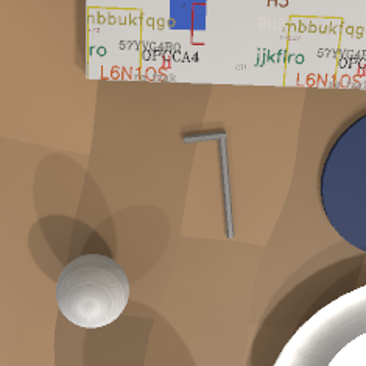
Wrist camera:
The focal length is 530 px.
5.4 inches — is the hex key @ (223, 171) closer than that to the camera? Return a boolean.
False
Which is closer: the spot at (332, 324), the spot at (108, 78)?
The spot at (108, 78).
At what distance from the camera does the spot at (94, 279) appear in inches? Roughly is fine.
11 inches.
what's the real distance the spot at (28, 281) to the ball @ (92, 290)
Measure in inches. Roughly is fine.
2 inches.
